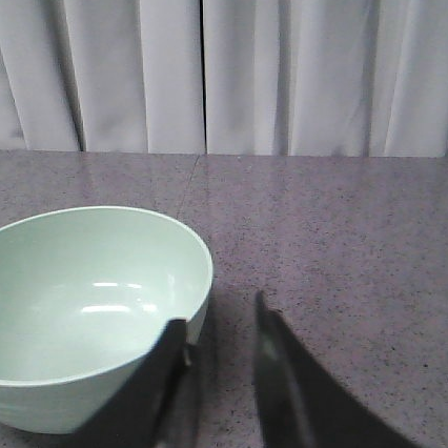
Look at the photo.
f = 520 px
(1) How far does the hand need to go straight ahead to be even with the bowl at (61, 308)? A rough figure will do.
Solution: About 29 centimetres.
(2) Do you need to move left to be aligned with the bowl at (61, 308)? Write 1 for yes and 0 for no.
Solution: 1
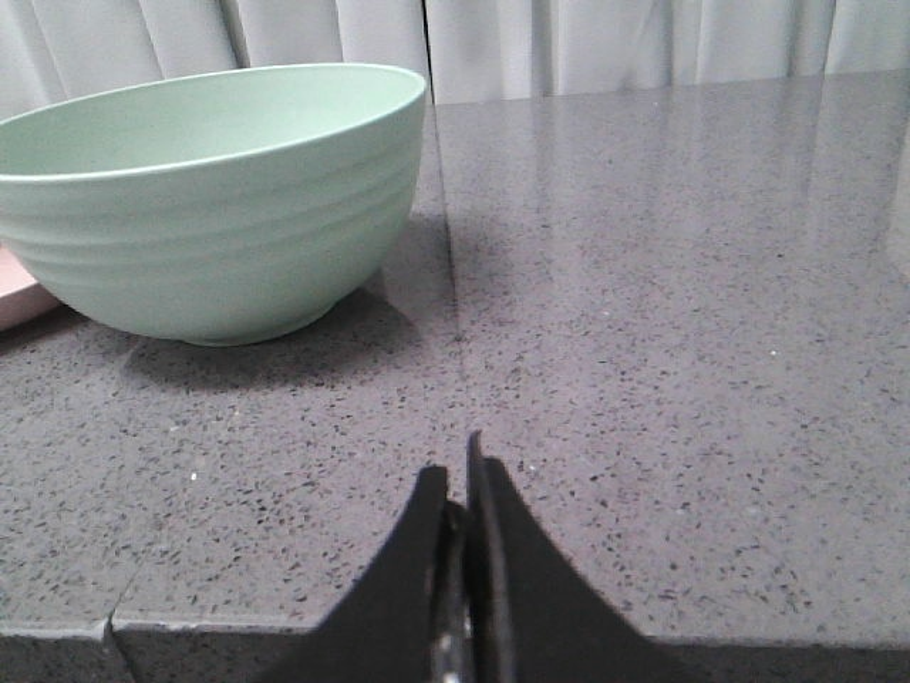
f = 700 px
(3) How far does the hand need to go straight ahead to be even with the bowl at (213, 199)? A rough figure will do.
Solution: About 13 centimetres.
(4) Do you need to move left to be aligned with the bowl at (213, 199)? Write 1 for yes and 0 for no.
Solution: 1
